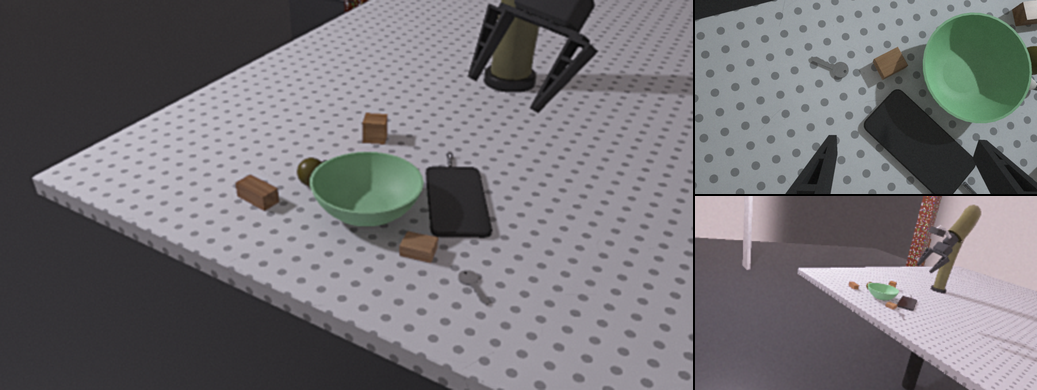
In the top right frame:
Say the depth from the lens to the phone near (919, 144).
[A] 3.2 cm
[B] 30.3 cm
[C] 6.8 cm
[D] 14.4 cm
B

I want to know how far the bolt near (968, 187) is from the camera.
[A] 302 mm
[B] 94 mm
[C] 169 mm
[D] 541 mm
A

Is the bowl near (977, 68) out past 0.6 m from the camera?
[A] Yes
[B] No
B

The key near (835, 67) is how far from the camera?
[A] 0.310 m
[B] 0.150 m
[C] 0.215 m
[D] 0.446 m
A

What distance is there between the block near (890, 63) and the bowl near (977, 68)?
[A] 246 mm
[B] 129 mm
B

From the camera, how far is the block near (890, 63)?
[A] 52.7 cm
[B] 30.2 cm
B

